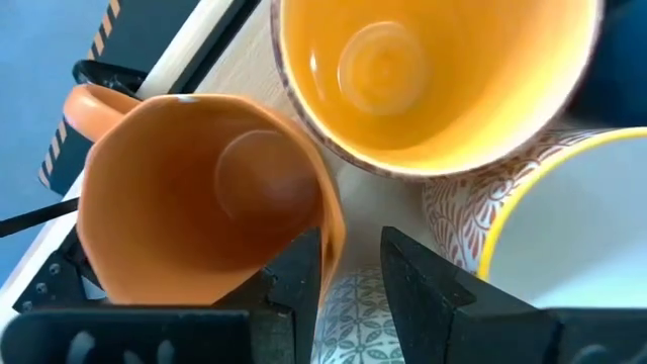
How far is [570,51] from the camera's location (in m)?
0.084

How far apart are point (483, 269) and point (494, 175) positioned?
30 millimetres

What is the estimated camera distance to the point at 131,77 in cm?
23.7

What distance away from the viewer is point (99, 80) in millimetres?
205

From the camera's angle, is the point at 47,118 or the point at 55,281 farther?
the point at 47,118

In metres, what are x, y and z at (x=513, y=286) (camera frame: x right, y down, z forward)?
(0.093, 0.051, 0.161)

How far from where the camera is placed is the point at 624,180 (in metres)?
0.142

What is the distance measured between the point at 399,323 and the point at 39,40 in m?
1.428

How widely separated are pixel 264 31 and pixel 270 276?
15.5cm

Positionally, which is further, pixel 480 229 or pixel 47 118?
pixel 47 118

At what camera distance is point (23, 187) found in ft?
3.727

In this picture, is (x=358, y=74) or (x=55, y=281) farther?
(x=55, y=281)

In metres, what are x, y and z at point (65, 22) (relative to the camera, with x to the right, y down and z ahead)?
(-0.824, -0.512, 1.024)

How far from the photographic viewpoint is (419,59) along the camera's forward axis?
168mm

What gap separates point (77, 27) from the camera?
1024mm

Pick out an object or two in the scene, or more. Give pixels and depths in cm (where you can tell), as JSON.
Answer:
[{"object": "orange mug", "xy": [192, 192]}, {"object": "white mug", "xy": [576, 233], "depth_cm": 15.2}]

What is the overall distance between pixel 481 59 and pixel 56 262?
0.300 meters

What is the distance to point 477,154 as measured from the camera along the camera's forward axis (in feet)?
0.316
